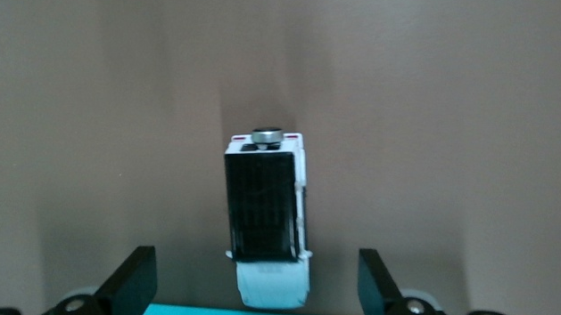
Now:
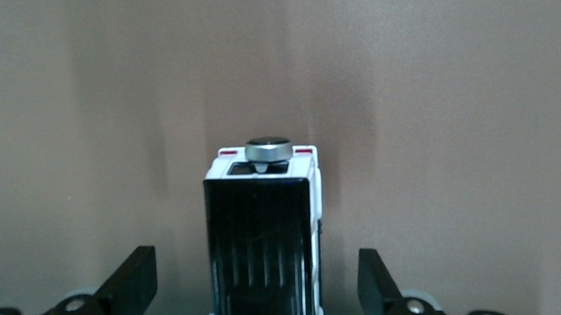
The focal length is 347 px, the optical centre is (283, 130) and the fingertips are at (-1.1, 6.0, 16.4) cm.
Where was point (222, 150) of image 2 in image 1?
[234, 137]
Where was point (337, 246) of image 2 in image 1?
[318, 207]
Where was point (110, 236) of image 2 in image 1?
[142, 209]
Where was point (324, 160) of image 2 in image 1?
[307, 144]
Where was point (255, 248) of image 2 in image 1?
[259, 199]
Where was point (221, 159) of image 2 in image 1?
[234, 142]
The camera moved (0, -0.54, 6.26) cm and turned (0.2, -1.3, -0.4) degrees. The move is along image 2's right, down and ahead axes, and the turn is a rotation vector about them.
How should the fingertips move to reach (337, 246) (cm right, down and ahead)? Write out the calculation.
In image 1: (318, 207)
Lens distortion: small
With the camera's turn undone = (318, 207) rotated by (-0.2, 1.3, 0.4) degrees = (325, 209)
Shift in y = 209 - 246 = -37 px
Pixels from centre = 209 - 130 = 79 px
Depth = (focal length · move down - pixels from centre · move ahead) / shift = (347 · (-0.54) - 79 · 6.26) / (-37) = (-187.38 - 494.54) / (-37) = -681.92 / (-37) = 18.4 cm
Right of the camera = (x - centre x) · depth / focal length = (337 - 283) · 18.4 / 347 = 2.9 cm
Down from the camera = (y - centre y) · depth / focal length = (246 - 130) · 18.4 / 347 = 6.2 cm
From the fingertips = (right, down, depth) - fingertips = (2.9, 6.2, 18.4) - (-1.1, 6.0, 16.4) = (4.0, 0.2, 2.0) cm
Between the fingers? no
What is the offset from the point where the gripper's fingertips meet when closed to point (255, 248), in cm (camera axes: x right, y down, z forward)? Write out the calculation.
In image 1: (259, 199)
Lens distortion: small
With the camera's turn undone = (259, 199) rotated by (-0.2, 1.3, 0.4) degrees = (266, 200)
Shift in y = 200 - 248 = -48 px
Pixels from centre = 200 - 130 = 70 px
Depth = (focal length · move down - pixels from centre · move ahead) / shift = (347 · (-0.54) - 70 · 6.26) / (-48) = (-187.38 - 438.2) / (-48) = -625.58 / (-48) = 13.0 cm
Right of the camera = (x - centre x) · depth / focal length = (255 - 283) · 13.0 / 347 = -1.0 cm
Down from the camera = (y - centre y) · depth / focal length = (248 - 130) · 13.0 / 347 = 4.4 cm
From the fingertips = (right, down, depth) - fingertips = (-1.0, 4.4, 13.0) - (-1.1, 6.0, 16.4) = (0.1, -1.6, -3.4) cm
Between the fingers? no
